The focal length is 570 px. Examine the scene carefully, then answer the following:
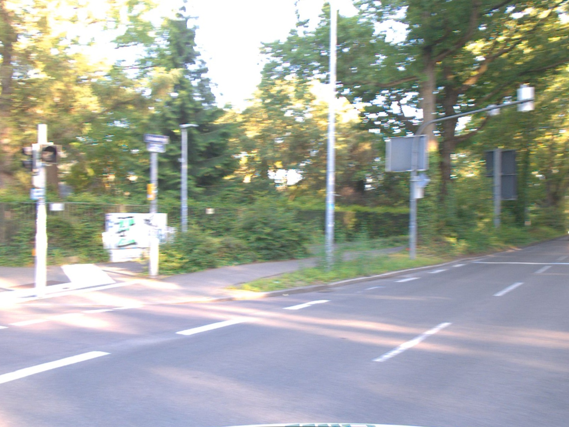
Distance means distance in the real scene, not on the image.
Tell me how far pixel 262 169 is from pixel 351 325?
4147cm

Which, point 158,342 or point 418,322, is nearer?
point 158,342

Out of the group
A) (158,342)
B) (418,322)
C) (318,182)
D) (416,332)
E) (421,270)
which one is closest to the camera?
(158,342)

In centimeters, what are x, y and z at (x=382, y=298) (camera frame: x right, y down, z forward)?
(212, 174, 1230)

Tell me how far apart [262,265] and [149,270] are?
362cm

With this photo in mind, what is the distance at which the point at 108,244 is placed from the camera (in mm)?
18318

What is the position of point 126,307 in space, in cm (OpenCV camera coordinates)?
(-301, 172, 1107)

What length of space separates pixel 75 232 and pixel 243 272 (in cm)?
559

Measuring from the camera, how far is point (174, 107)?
1021 inches

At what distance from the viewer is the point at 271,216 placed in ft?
64.0

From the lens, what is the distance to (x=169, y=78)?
21.0 meters

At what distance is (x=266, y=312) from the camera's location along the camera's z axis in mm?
10439

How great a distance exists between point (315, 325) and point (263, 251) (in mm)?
9833

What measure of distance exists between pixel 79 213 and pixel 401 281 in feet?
32.8

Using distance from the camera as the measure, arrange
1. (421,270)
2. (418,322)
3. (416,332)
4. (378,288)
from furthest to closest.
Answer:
(421,270)
(378,288)
(418,322)
(416,332)

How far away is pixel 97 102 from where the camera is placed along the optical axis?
21653 mm

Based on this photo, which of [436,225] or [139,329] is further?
[436,225]

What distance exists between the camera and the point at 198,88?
26809 mm

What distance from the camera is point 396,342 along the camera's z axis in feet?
24.6

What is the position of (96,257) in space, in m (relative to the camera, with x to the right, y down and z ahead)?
(-5.86, 1.30, 18.11)

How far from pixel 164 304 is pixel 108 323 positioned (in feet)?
9.24

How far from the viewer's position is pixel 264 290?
532 inches

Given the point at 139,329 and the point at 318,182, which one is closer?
the point at 139,329
